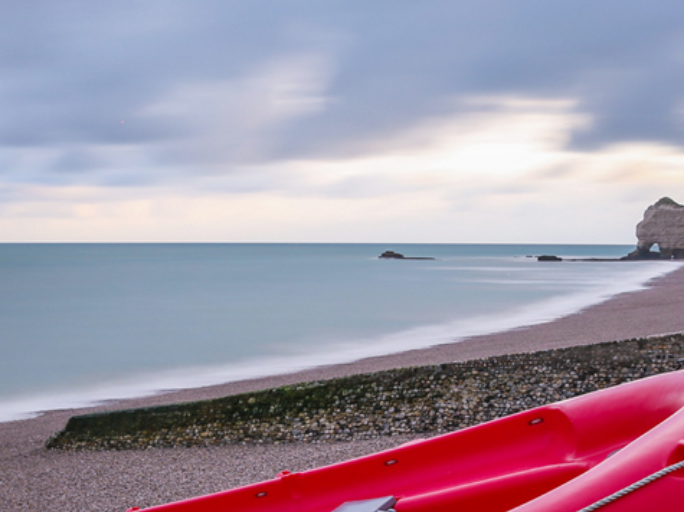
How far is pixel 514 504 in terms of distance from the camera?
4018mm

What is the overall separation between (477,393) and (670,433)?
6960 millimetres

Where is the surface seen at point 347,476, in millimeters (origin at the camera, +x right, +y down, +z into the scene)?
(31, 1089, 4532)

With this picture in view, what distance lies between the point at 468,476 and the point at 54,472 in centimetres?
644

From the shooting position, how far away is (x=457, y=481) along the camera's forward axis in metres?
4.38

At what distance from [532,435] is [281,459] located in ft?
16.5

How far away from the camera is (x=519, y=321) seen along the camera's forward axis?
2914 cm

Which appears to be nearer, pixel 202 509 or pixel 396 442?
pixel 202 509

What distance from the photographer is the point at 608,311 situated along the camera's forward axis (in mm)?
29228

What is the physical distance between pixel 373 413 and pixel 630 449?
275 inches

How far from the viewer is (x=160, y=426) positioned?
1089 centimetres

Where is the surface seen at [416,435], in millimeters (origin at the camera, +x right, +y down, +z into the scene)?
(760, 1827, 9362)

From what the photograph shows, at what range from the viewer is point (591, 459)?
165 inches

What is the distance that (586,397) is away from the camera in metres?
4.54

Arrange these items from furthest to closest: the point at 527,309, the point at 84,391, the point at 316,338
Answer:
the point at 527,309
the point at 316,338
the point at 84,391

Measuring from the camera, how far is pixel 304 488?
4.54m

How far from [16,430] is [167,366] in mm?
8645

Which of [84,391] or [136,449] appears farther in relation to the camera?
[84,391]

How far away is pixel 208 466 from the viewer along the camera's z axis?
920 cm

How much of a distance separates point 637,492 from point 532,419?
5.04ft

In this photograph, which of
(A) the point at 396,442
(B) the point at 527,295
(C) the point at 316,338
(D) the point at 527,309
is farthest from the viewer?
(B) the point at 527,295

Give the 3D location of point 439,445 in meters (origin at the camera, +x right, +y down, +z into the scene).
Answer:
(0.48, 0.92, 4.48)

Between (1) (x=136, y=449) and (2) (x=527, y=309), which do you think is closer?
(1) (x=136, y=449)
